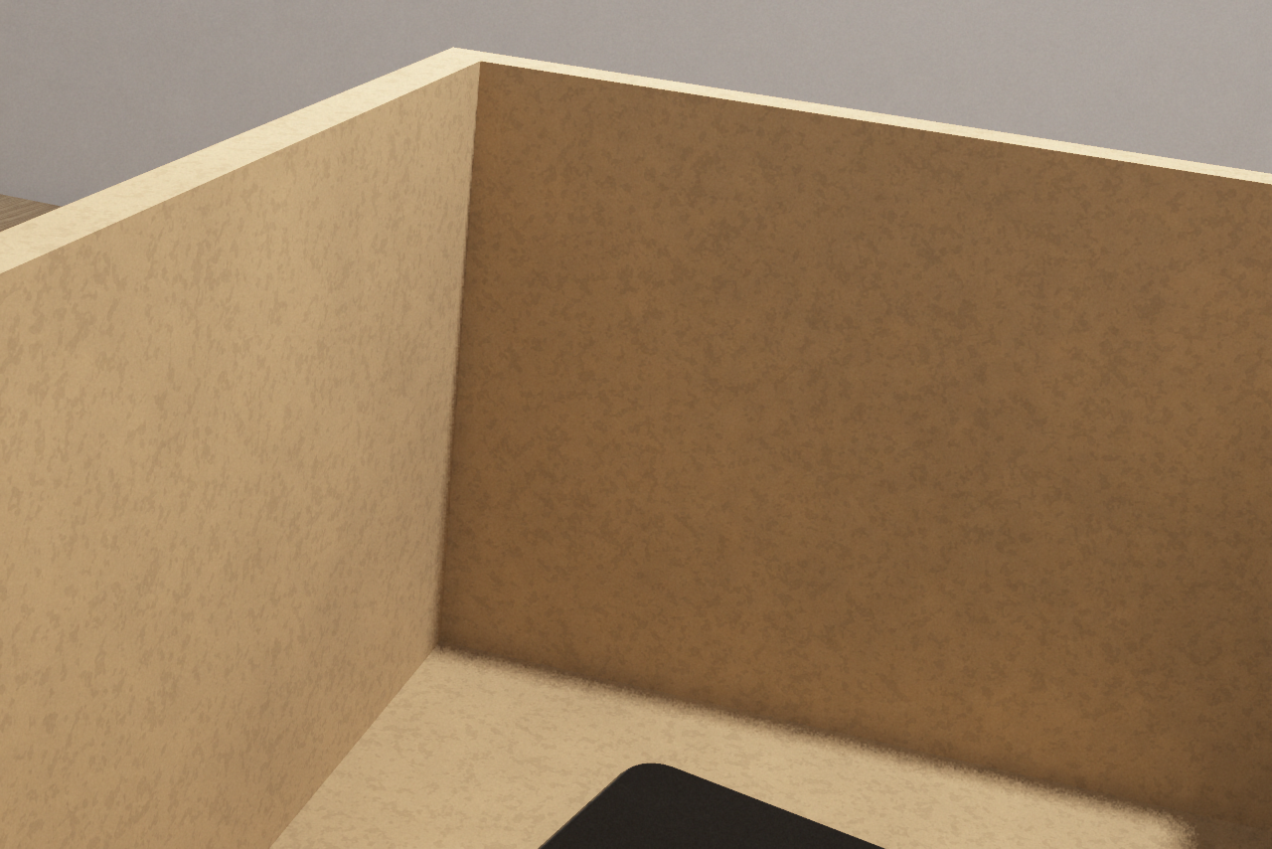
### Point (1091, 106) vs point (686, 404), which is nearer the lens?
point (686, 404)

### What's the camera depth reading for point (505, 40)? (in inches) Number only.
139

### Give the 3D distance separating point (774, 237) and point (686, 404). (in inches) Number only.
2

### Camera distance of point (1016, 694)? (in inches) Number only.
19

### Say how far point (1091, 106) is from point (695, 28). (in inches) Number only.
29

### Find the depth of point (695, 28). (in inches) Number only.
134

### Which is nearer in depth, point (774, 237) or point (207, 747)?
point (207, 747)

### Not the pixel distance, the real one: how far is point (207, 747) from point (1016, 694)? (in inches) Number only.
8

